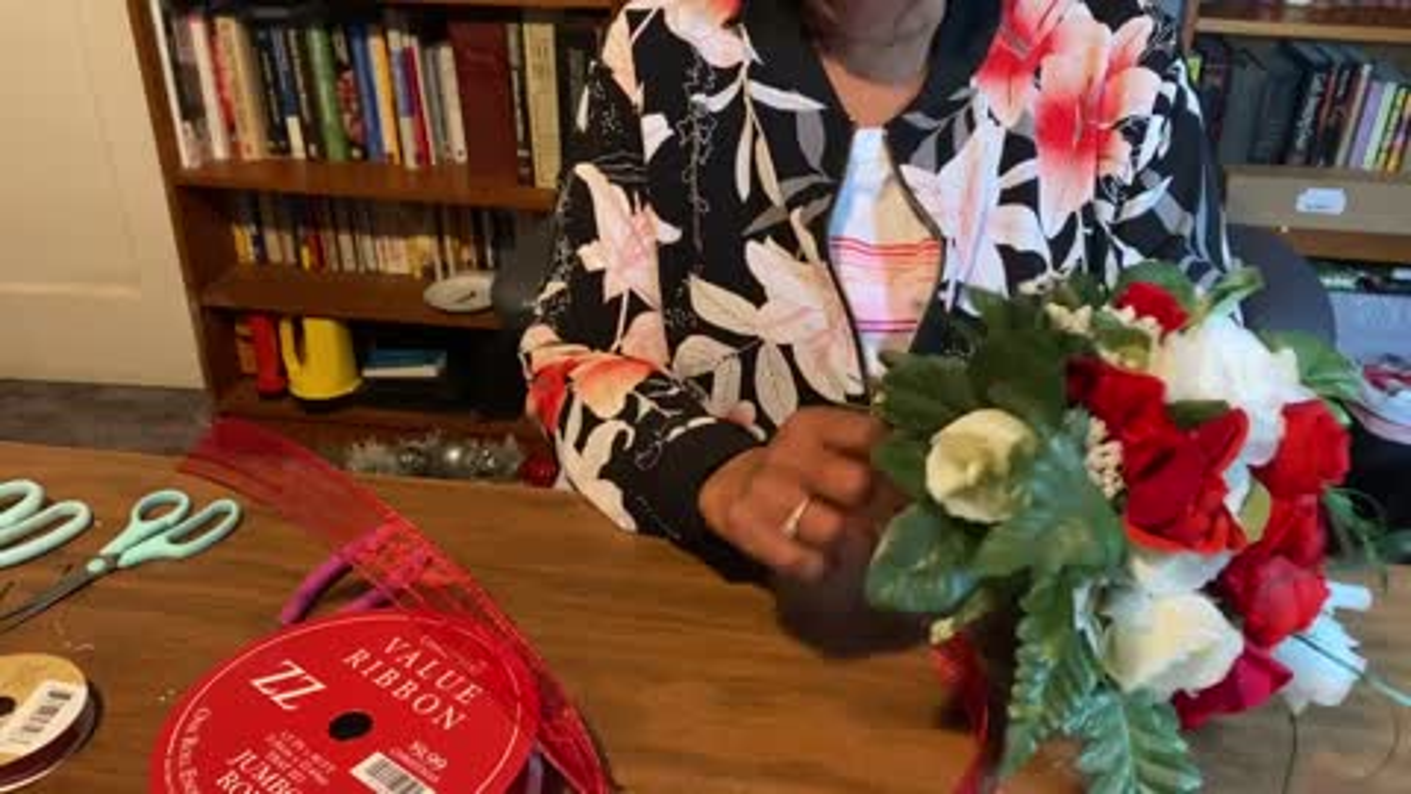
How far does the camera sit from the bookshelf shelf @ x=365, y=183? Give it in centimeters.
Approximately 311.3 centimeters
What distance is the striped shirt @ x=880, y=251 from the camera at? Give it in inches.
Approximately 73.9 inches
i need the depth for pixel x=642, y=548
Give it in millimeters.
Approximately 1744 millimeters
